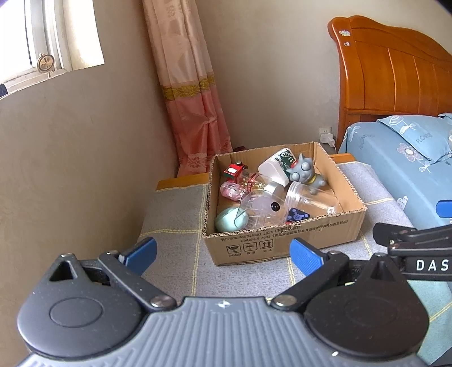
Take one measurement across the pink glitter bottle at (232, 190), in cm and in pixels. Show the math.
Real size ≈ 3.5 cm
Opposite edges: (229, 199), (236, 183)
Apparent size = √((236 − 229)² + (199 − 183)²) = 17 px
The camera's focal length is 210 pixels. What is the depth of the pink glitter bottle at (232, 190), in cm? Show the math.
Depth = focal length × real size ÷ apparent size = 210 × 3.5 ÷ 17 = 43.2 cm
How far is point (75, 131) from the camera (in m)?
0.316
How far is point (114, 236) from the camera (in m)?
0.414
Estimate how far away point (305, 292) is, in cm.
6.2
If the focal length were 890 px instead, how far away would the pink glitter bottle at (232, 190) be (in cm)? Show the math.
Depth = focal length × real size ÷ apparent size = 890 × 3.5 ÷ 17 = 183.2 cm
